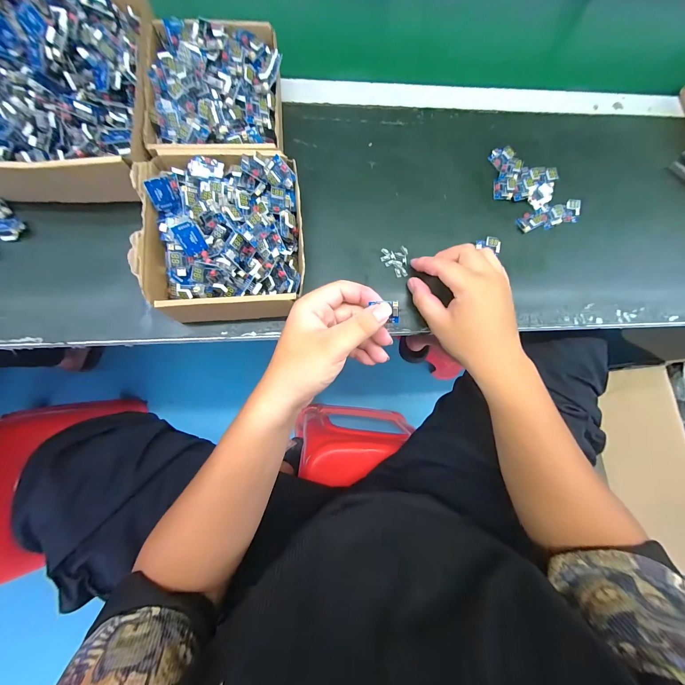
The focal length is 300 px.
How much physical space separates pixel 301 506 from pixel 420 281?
40.0 cm

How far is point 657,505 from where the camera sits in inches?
28.32

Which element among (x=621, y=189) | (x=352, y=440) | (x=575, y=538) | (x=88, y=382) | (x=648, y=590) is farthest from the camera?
(x=88, y=382)

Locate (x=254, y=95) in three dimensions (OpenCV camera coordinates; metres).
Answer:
(-0.093, -0.263, 0.320)

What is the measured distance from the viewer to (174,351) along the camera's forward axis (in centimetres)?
132.4

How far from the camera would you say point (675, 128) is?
44.5 cm

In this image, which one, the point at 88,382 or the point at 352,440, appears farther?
the point at 88,382

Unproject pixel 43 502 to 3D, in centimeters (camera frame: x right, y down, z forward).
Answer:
(-35.5, 19.0, 35.7)

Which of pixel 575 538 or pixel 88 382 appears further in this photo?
pixel 88 382

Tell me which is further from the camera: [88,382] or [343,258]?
[88,382]

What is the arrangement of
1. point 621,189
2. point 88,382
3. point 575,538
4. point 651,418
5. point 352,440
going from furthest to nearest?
point 88,382
point 651,418
point 352,440
point 621,189
point 575,538

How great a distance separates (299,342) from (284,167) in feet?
0.617

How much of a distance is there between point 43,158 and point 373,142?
0.353 m

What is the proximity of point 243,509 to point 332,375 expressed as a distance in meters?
0.186

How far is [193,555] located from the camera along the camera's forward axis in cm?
29.4

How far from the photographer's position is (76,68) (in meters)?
0.315

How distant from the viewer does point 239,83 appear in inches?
12.42

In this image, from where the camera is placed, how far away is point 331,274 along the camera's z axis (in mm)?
358

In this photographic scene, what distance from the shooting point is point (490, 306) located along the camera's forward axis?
0.290m

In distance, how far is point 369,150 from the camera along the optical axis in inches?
15.20

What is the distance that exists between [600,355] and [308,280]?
1.422ft

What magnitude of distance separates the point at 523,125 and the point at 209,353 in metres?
1.373

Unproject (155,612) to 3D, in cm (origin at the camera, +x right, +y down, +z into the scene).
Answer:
(-16.4, 23.6, 26.3)
